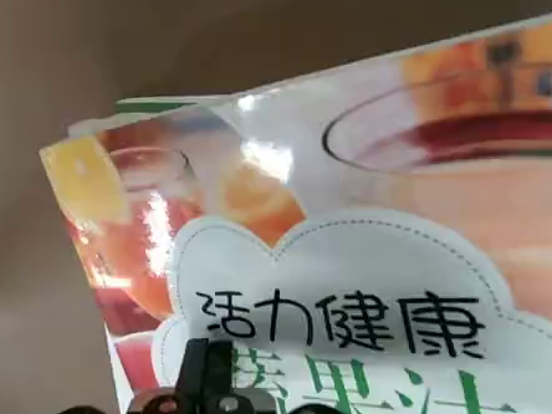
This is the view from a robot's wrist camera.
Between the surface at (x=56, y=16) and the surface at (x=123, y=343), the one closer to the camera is the surface at (x=123, y=343).
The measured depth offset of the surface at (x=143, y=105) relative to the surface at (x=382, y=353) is six centimetres.
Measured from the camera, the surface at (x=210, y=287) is fourteen centimetres away.
